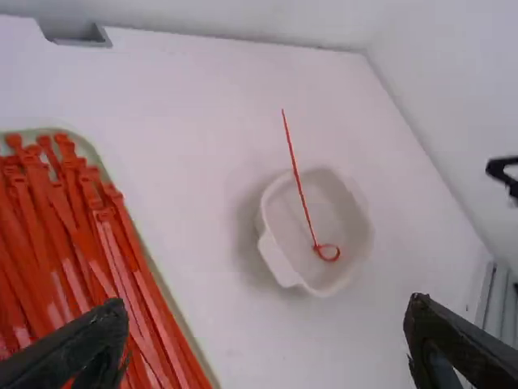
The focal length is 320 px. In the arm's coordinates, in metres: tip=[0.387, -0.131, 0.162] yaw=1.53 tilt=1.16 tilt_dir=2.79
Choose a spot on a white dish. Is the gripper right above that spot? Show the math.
White dish: pixel (348, 220)
Where the gripper would land: (113, 373)
Gap right in the picture ≈ 0.273 m
Gap up in the picture ≈ 0.213 m
Picture right, in the arm's axes = (cos(yaw), sin(yaw)) = (cos(1.53), sin(1.53)) = (0.041, 0.999)
Picture up, in the arm's axes = (-sin(yaw), cos(yaw)) = (-0.999, 0.041)
Move = gap right × picture right + gap up × picture up = 0.273 × (0.041, 0.999) + 0.213 × (-0.999, 0.041) = (-0.202, 0.281) m
Goal = tip + move = (0.387, -0.131) + (-0.202, 0.281) = (0.185, 0.150) m
Distance to move = √((-0.202)² + 0.281²) = 0.346 m
Lined up (within 0.02 m)? 0.346 ≥ 0.02, so no
